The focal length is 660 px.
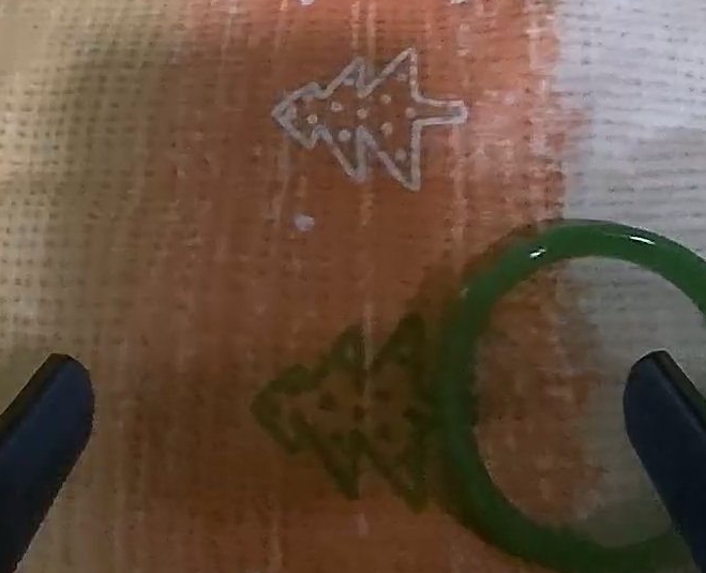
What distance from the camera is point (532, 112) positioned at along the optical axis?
0.14 metres

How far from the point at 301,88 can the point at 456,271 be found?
0.06 metres

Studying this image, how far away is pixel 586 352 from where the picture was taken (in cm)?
12.8

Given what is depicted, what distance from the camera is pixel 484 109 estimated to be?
0.15m

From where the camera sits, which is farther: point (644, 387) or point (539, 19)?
point (539, 19)

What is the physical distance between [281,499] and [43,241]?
7.9 cm

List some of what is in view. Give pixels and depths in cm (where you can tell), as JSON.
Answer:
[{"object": "patterned cloth", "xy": [156, 73], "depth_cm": 15.4}, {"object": "green bangle", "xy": [606, 400]}]

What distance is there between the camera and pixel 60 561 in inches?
4.58

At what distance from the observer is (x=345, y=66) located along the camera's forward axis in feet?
0.50

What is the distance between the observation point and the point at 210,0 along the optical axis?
0.16 m

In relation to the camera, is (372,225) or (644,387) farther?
(372,225)

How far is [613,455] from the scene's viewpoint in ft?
0.40

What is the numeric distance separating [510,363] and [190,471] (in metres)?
0.07

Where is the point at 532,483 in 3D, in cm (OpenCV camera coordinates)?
(3.4, 3.9, 12.0)

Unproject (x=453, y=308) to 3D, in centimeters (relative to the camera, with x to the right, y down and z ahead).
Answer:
(2.0, 0.5, 13.2)

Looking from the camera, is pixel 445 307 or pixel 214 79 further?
pixel 214 79

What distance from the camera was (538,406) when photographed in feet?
0.41

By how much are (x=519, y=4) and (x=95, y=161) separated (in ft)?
0.37
